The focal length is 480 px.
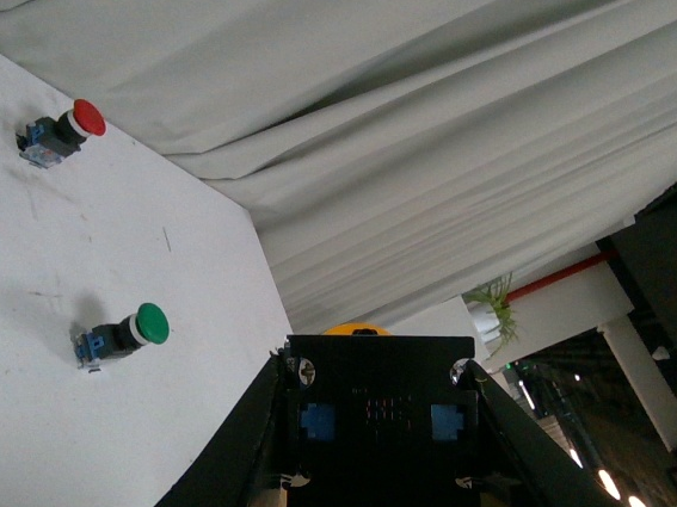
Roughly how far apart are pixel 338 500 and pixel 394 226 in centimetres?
121.6

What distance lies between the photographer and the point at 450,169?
1068mm

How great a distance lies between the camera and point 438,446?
0.274ft

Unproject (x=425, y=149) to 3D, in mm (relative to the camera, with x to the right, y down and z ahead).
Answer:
(181, -216, 998)

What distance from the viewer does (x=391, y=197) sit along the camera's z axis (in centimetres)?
110.1

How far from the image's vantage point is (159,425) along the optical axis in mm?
468

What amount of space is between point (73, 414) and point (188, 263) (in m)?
0.320

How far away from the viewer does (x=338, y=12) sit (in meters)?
0.562

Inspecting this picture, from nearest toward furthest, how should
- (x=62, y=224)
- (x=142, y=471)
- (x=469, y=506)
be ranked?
(x=469, y=506) < (x=142, y=471) < (x=62, y=224)

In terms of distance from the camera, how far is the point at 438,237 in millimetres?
1512

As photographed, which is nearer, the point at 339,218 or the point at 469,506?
the point at 469,506

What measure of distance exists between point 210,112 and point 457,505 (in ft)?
2.155

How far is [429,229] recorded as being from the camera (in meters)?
1.409

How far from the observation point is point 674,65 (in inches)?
38.52

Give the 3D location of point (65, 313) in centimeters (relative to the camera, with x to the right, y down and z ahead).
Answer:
(-24.4, 5.3, 41.3)

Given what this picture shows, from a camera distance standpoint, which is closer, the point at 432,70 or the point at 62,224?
the point at 62,224

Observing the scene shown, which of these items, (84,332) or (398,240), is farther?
(398,240)

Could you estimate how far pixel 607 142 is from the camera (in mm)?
1328

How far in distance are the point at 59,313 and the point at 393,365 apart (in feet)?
1.343

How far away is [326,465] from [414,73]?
729 mm

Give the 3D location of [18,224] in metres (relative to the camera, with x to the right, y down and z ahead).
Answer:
(-0.279, -0.025, 0.403)

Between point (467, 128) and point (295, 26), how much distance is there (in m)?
0.521

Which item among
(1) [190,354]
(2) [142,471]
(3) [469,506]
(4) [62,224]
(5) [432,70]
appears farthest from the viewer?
(5) [432,70]
